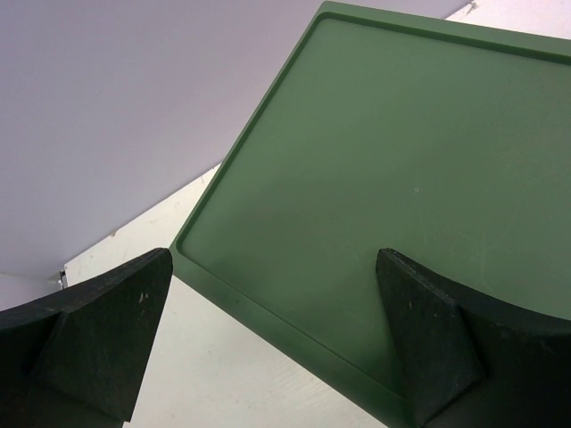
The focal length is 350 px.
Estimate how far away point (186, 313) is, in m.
0.410
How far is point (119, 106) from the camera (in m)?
0.329
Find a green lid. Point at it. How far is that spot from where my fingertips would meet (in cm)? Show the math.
Where the fingertips would meet: at (274, 257), depth ~ 14.9 cm
Green lid: at (409, 134), depth ~ 16.8 cm
Forward = object depth - fingertip depth = 16.8 - 14.9 = 1.9 cm
Right of the fingertips ~ 6.4 cm
Down from the fingertips ~ -5.7 cm
Total distance = sqrt(forward**2 + right**2 + down**2) = sqrt(1.9**2 + 6.4**2 + (-5.7)**2) = 8.8 cm
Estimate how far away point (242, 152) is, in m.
0.194
